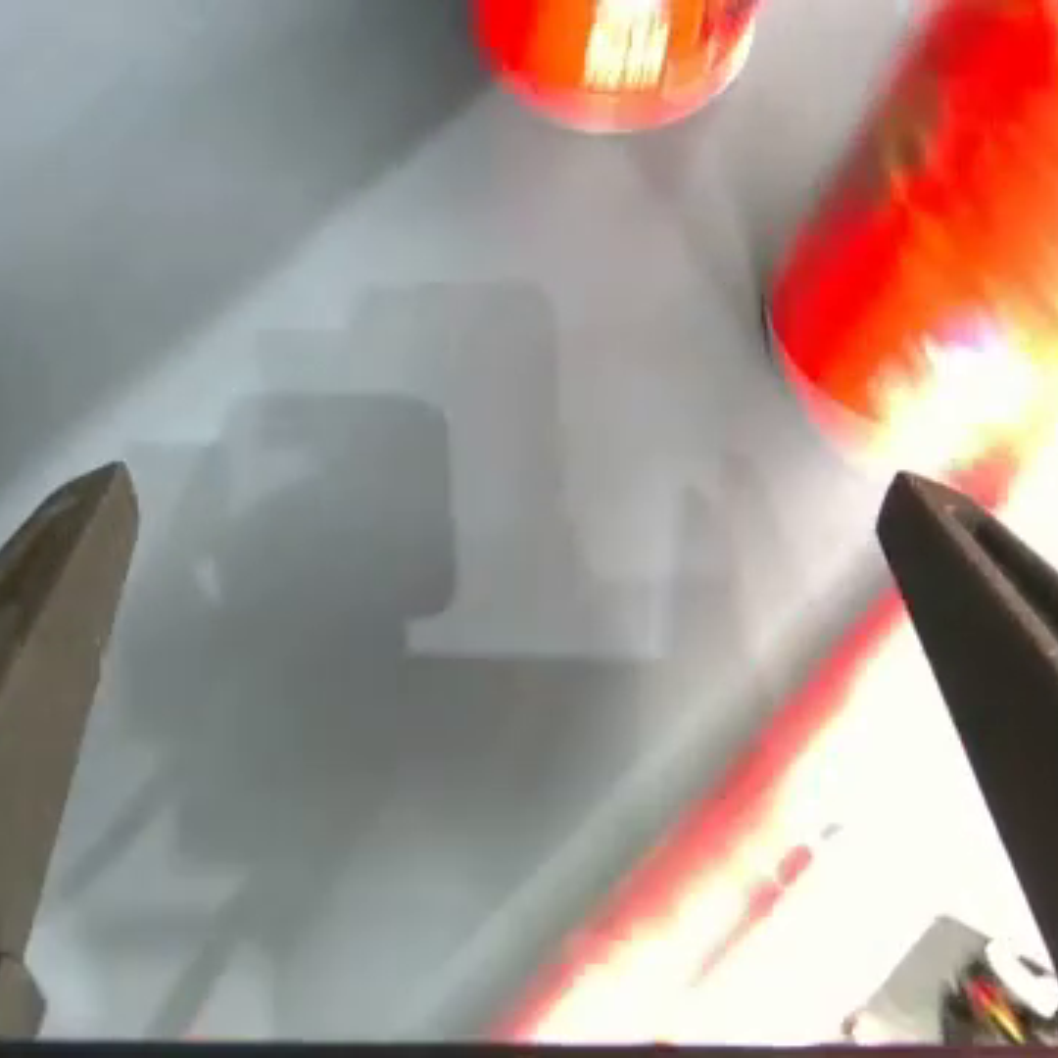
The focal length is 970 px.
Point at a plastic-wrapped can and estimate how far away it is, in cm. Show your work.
Pixel: (615, 63)
Opposite edges: (495, 66), (742, 66)
Apparent size = 742 - 495 = 247 px
Real size ≈ 5.7 cm
Distance from the camera = focal length × real size / apparent size = 970 × 5.7 / 247 = 22.4 cm
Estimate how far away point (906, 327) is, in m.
0.170
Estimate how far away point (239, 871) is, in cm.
18.2
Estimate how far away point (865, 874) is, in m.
0.183
